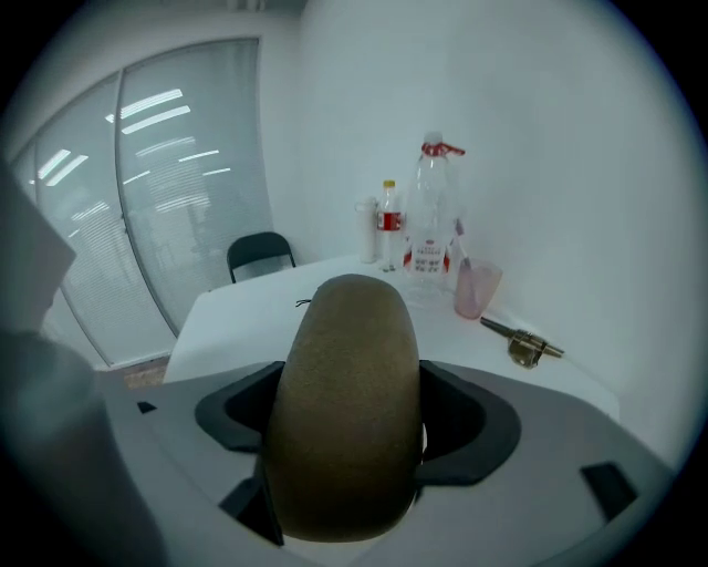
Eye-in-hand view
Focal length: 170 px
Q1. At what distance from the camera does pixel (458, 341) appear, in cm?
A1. 24.7

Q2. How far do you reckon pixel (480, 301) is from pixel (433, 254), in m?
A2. 0.134

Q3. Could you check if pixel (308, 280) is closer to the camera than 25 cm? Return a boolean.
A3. False

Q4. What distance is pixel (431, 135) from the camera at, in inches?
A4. 8.2

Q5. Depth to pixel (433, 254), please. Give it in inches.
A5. 11.0

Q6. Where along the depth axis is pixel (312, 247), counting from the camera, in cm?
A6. 110.5

